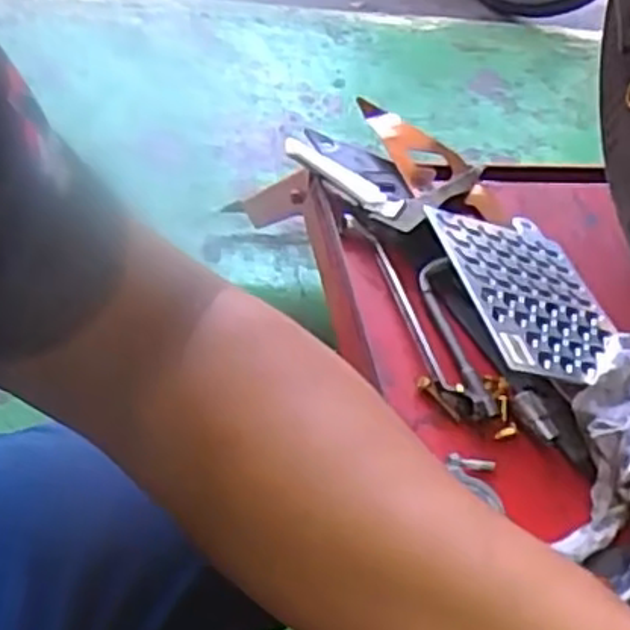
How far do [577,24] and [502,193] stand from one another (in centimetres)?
134.4

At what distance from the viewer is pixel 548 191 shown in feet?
2.817

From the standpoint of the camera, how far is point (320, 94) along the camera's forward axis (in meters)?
1.549

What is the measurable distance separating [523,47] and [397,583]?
167.5cm

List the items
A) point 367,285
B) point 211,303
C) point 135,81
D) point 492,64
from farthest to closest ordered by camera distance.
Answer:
point 492,64 > point 135,81 > point 367,285 > point 211,303

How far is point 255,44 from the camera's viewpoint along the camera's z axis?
5.348ft

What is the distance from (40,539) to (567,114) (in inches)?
54.27

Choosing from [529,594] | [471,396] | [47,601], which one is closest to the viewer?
[529,594]

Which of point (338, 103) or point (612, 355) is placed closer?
point (612, 355)

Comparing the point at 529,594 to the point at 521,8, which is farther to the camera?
the point at 521,8

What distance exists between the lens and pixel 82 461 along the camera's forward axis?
2.033 ft

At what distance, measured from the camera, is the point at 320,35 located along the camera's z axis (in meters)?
1.675

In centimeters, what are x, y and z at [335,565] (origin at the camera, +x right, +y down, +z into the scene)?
(0.7, 9.1, 32.6)

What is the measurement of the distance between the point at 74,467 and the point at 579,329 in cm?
39.0

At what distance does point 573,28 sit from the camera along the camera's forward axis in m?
1.979

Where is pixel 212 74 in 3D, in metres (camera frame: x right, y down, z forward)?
(-0.180, -0.422, 1.557)

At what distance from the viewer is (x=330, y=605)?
0.330m

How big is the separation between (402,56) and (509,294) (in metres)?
1.136

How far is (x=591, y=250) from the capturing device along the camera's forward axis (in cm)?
85.3

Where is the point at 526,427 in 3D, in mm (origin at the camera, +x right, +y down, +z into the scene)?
(150, 80, 645)

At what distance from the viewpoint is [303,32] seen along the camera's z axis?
1667 millimetres

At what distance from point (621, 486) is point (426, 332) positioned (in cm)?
17.7
